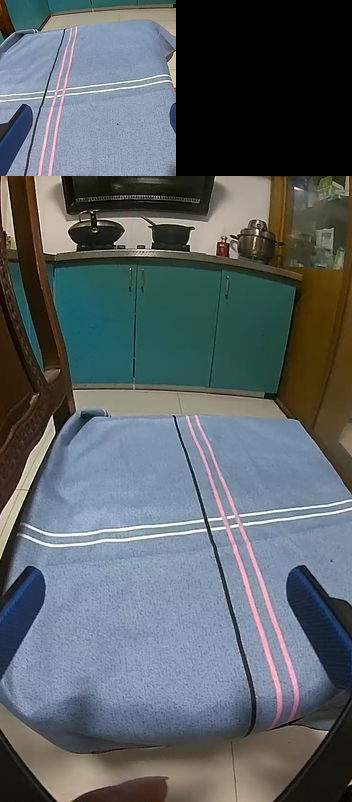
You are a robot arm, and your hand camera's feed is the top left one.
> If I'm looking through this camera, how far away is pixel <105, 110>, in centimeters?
25.2 centimeters
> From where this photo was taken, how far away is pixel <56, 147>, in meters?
0.225 meters
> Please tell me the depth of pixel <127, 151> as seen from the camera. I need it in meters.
0.201 meters
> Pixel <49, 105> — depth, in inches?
11.0 inches
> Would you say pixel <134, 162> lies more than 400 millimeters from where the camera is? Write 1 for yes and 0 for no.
0
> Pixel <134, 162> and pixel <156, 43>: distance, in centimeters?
25.1 centimeters
